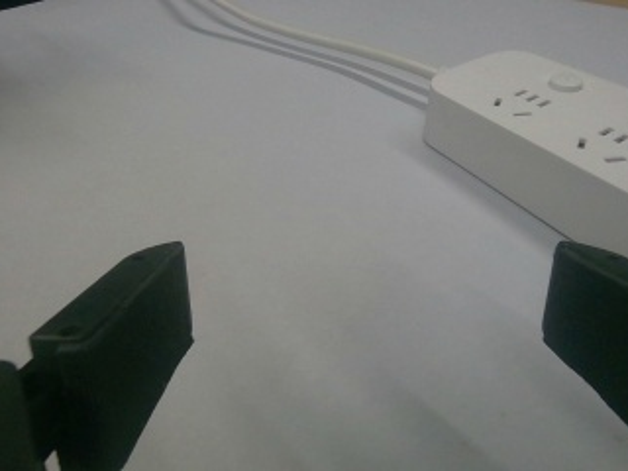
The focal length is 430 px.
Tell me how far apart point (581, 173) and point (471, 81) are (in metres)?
0.076

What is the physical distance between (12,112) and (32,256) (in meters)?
0.157

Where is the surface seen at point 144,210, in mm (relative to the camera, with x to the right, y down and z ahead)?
(-80, -12, 201)

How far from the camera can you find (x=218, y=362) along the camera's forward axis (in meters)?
0.141

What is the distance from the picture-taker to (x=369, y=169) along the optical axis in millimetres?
210

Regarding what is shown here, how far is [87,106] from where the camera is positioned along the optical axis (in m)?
0.284

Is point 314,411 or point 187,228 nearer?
point 314,411

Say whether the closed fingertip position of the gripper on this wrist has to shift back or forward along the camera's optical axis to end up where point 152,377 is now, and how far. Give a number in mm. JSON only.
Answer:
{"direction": "back", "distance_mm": 37}

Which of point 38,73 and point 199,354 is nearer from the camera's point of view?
point 199,354

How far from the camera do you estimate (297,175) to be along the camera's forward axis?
0.693ft

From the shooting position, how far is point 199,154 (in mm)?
232

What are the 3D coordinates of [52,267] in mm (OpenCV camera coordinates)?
(-109, 13, 178)

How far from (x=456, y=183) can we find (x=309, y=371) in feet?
0.374

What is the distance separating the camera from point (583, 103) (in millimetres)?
182

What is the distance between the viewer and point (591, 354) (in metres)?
0.081

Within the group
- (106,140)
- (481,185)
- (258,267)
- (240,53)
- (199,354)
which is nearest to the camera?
(199,354)

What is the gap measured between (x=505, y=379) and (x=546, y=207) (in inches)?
3.05

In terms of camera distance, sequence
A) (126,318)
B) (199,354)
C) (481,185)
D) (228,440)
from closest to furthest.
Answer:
(126,318)
(228,440)
(199,354)
(481,185)

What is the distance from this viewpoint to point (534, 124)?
17.2cm

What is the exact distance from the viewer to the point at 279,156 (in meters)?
0.224

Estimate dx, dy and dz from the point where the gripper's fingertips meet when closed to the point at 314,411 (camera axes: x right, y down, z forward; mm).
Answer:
(-10, 46, 14)

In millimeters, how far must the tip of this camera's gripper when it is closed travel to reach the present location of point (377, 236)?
67

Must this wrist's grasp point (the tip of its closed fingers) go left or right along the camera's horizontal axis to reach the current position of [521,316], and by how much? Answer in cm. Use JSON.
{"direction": "right", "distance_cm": 6.0}

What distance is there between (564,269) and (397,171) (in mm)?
127

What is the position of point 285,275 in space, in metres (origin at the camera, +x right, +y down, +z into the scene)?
(-0.011, 0.016, 0.165)

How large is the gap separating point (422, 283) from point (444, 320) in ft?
0.057

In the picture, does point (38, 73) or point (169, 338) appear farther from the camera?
point (38, 73)
